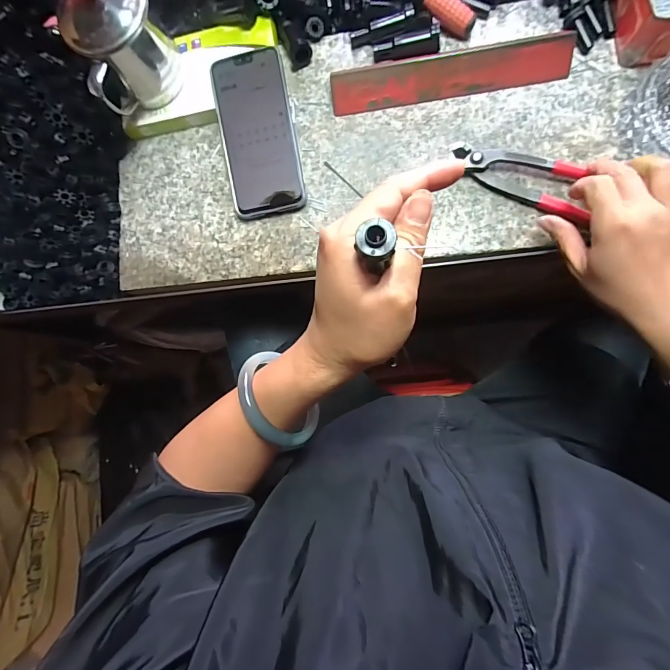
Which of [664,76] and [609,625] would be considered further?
[664,76]

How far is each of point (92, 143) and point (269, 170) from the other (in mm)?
204

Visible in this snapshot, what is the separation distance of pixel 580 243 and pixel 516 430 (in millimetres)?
225

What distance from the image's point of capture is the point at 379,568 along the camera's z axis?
0.738ft

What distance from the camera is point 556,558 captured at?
22.2 centimetres

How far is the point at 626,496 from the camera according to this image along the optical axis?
0.845 feet

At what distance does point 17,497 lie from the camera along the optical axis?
0.993 m

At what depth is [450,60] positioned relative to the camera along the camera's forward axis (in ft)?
1.175

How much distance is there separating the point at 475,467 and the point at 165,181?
0.438 m

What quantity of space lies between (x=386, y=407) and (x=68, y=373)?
1.156m

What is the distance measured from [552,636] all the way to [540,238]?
31.0 cm

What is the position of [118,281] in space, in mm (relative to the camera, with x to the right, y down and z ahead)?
(-236, -58, 407)

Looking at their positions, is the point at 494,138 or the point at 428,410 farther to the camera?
the point at 428,410

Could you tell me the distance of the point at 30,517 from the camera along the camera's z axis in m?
1.032

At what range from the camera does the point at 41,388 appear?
105.7 centimetres

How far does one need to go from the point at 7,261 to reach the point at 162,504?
1.114 ft

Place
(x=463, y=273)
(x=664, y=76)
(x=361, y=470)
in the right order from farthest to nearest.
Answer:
(x=463, y=273) → (x=664, y=76) → (x=361, y=470)

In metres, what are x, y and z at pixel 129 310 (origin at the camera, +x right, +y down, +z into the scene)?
(-0.420, -0.050, 0.763)

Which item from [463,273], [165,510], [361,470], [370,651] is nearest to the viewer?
[370,651]

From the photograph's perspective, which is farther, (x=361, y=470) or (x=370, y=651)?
(x=361, y=470)

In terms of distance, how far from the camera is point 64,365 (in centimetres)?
115.0

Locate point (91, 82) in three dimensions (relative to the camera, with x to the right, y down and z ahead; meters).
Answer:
(-0.219, -0.228, 0.337)

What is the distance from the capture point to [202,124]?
0.415 metres
